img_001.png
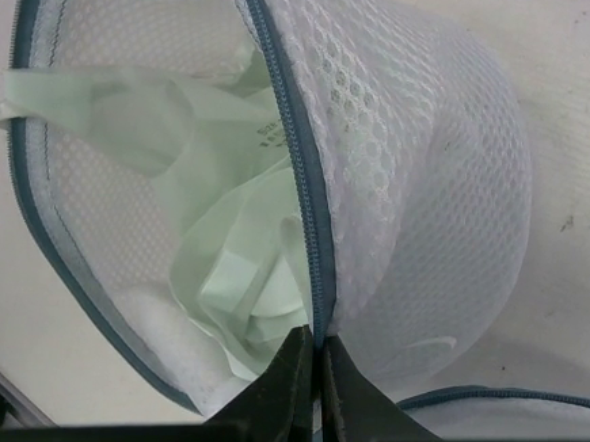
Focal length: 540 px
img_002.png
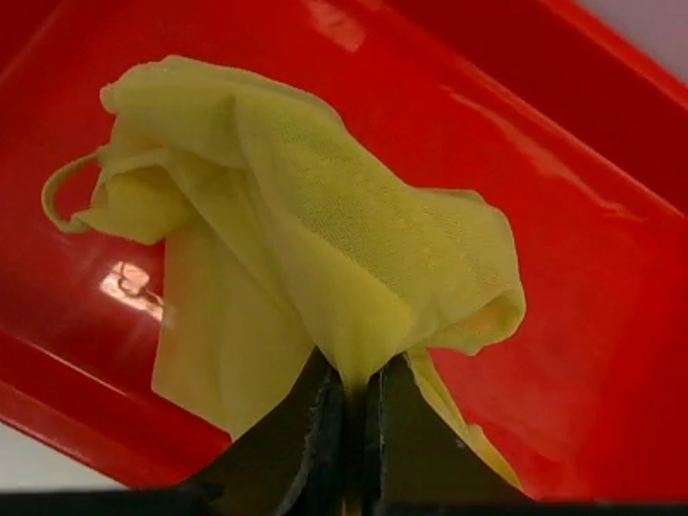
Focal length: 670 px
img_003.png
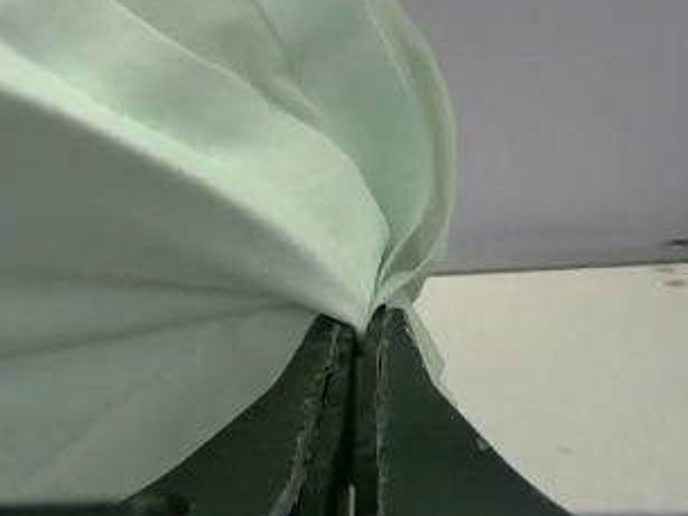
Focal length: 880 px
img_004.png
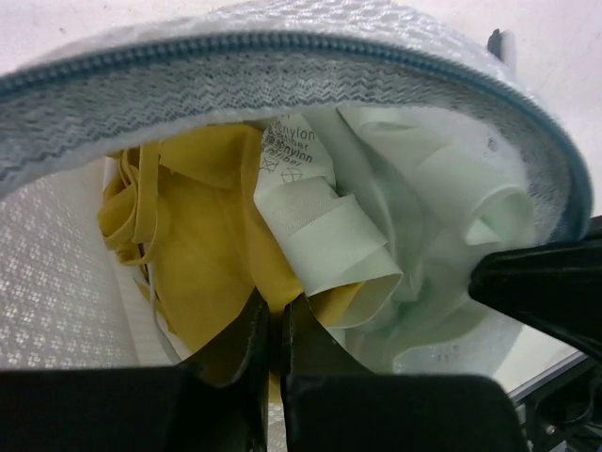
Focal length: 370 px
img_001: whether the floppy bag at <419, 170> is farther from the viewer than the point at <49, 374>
No
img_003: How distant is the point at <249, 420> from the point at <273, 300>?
2in
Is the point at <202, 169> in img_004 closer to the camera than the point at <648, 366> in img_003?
Yes
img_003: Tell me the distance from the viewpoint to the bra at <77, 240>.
6in
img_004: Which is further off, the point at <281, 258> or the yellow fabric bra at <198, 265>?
The yellow fabric bra at <198, 265>
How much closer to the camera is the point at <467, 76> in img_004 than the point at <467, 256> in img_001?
4in
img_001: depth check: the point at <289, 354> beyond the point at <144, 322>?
No
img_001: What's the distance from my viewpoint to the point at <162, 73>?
8in
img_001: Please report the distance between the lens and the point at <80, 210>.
8in
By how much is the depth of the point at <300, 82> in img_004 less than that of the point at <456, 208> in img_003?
30in
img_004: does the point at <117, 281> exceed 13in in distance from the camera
No
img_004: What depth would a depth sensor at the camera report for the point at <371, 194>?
4in
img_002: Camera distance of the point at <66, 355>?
13in
